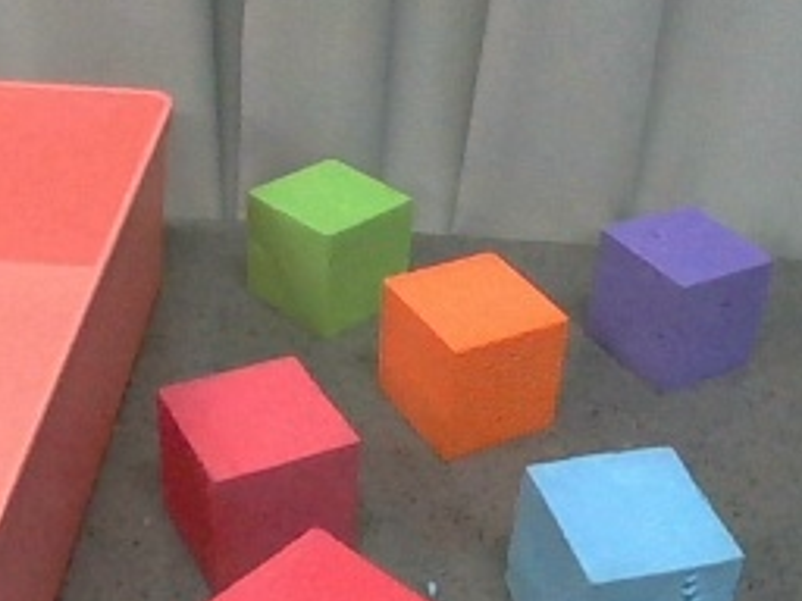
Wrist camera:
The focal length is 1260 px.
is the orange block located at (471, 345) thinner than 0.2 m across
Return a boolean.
True
